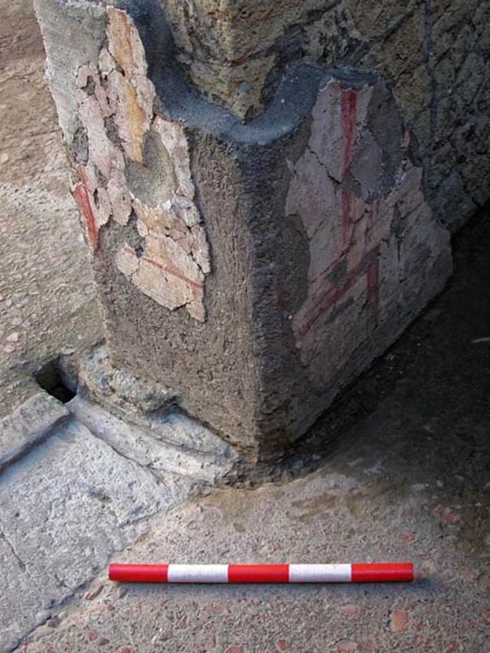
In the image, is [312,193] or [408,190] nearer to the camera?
[312,193]

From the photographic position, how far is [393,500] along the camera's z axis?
2.24 meters

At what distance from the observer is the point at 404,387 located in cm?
253

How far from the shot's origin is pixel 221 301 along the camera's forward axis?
6.93 feet

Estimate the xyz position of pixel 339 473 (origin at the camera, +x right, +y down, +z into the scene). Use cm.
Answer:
(24, 37, 232)

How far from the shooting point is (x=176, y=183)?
1.98 m

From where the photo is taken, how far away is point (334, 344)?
2.37 m

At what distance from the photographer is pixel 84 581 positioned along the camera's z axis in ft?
7.02

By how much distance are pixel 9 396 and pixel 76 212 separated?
928 millimetres

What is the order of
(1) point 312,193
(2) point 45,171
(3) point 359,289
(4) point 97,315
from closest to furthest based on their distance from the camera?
(1) point 312,193, (3) point 359,289, (4) point 97,315, (2) point 45,171

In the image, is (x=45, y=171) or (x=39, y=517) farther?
(x=45, y=171)

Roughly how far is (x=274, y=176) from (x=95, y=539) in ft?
3.24

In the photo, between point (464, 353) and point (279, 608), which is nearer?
point (279, 608)

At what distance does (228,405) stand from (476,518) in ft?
2.16

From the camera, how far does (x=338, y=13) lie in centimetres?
194

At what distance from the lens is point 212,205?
194 cm

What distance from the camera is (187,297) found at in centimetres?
217

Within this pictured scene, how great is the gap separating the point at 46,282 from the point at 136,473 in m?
0.88

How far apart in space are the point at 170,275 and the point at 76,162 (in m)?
0.36

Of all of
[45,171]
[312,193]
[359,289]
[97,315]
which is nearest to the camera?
[312,193]

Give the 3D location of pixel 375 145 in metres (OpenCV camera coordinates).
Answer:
(0.31, -0.43, 2.19)

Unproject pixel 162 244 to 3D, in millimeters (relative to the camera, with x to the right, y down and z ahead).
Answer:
(-191, -190, 2125)

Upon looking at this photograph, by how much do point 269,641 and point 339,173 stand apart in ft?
3.44
